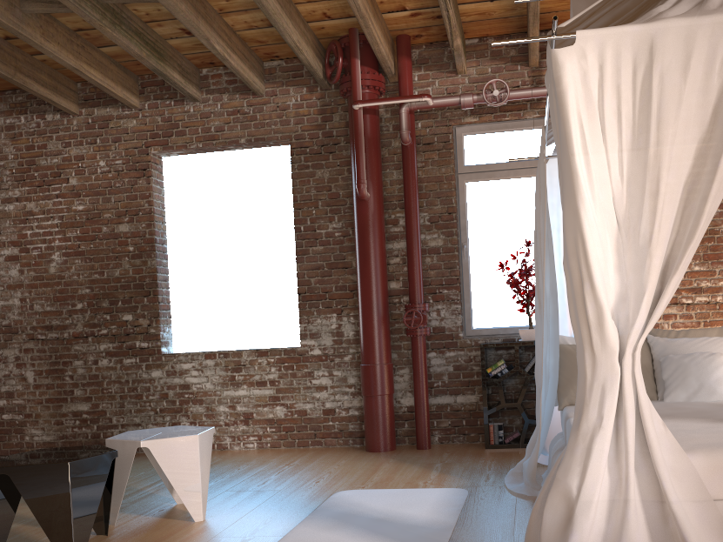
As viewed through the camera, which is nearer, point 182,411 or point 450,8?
point 450,8

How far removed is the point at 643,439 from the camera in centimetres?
282

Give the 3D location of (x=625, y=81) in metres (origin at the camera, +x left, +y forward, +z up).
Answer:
(-0.97, 2.84, 0.70)

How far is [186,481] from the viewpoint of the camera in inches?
168

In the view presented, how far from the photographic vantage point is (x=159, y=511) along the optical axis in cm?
459

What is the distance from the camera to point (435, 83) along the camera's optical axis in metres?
6.56

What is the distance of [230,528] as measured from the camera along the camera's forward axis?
4.06 metres

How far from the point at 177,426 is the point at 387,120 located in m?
3.22

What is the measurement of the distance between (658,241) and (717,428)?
3.66 feet

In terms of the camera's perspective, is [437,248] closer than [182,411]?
Yes

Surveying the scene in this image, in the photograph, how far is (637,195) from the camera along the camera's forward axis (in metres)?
2.83

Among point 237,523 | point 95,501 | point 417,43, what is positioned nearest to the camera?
point 95,501

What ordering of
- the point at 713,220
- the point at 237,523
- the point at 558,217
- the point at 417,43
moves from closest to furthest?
the point at 237,523 < the point at 558,217 < the point at 713,220 < the point at 417,43

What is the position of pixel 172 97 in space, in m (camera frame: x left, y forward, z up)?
(1.67, 7.07, 1.52)

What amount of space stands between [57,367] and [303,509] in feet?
12.3

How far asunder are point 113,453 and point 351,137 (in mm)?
3438

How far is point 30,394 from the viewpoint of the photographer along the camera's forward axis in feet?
23.7

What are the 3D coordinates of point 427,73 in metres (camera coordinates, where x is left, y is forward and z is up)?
(-0.55, 6.58, 1.65)

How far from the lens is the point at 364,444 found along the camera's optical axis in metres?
6.52

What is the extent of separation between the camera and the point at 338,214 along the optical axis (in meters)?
6.68

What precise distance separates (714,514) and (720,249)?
3815 millimetres

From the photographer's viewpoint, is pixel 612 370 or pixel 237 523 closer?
pixel 612 370

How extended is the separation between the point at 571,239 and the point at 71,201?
5561mm
